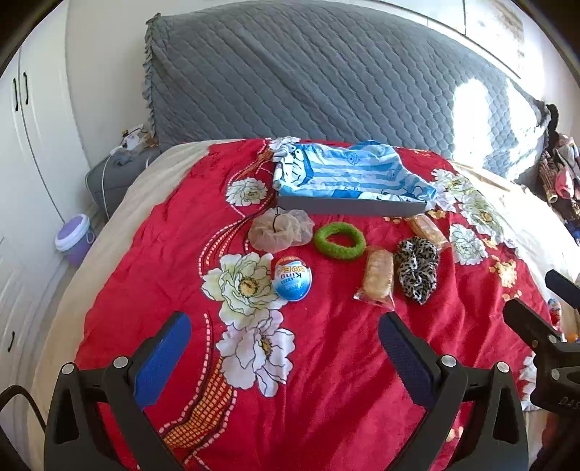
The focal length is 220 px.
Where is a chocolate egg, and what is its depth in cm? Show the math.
Pixel: (293, 279)
Opposite edges: (288, 301), (296, 258)
Span in the image = sqrt((296 - 288)^2 + (301 - 258)^2) = 44 px
Physical span ≈ 5.8 cm
Depth = focal length * physical span / span in the image = 220 * 5.8 / 44 = 29.0 cm
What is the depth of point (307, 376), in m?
0.217
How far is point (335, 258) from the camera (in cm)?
33.3
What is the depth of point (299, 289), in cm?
27.9
